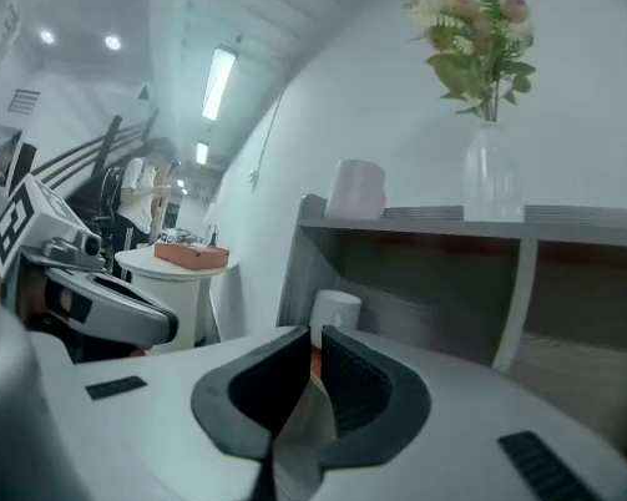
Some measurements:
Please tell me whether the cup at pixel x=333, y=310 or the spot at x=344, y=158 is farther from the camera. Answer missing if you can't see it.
spot at x=344, y=158
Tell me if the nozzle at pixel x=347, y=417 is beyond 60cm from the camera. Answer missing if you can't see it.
missing
